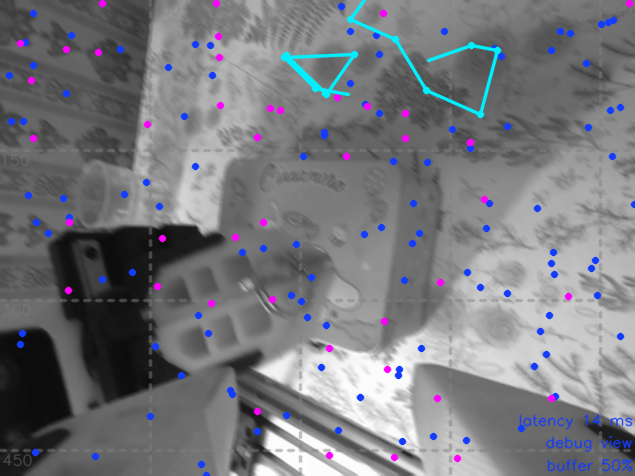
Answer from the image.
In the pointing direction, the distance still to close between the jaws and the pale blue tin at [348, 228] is 171 millimeters.
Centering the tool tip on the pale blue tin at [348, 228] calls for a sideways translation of 19 millimeters to the right.
